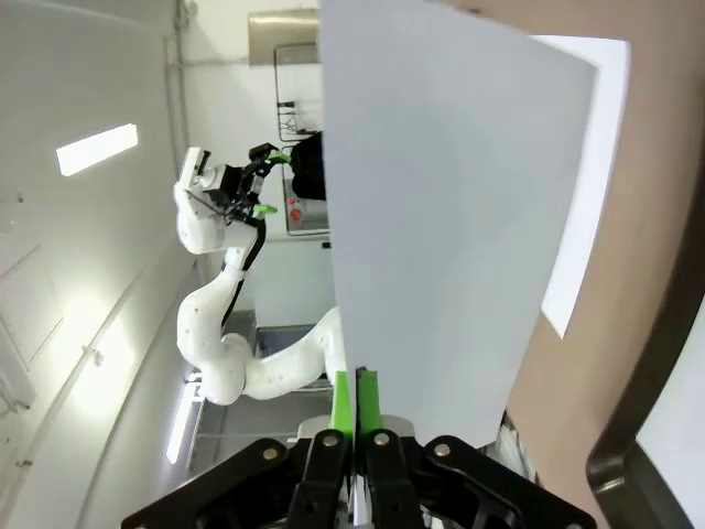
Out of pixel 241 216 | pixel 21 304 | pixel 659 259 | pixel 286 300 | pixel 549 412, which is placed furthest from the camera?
pixel 286 300

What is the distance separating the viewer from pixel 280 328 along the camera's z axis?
203.37 inches

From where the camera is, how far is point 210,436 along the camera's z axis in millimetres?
3386

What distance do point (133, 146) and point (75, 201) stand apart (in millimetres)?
1022

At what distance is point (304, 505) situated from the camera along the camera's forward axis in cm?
7.7

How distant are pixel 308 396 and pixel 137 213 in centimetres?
271.1

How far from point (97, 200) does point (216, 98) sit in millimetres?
2001

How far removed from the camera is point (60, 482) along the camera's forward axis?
1502mm

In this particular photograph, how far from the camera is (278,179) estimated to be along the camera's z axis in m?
4.319

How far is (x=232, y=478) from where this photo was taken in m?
0.087

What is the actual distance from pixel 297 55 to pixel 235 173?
11.786ft

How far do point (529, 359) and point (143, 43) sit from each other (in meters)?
3.906

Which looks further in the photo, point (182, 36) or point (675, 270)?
point (182, 36)

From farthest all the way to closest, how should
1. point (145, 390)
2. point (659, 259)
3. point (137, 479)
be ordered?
point (145, 390)
point (137, 479)
point (659, 259)

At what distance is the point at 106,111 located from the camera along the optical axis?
239.4 cm

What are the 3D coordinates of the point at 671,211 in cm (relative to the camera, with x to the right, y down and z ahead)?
(22.1, -4.3, 21.3)

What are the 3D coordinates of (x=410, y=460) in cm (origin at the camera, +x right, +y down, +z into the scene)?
(1.5, 5.2, 10.2)

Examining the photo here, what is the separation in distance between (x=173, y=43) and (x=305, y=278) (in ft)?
10.435

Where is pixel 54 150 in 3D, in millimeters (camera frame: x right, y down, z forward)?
(-1785, -729, 1799)

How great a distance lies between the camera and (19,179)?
4.876 ft

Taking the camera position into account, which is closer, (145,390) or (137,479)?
(137,479)

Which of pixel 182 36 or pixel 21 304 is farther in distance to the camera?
pixel 182 36

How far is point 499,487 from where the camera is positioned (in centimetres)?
8.3
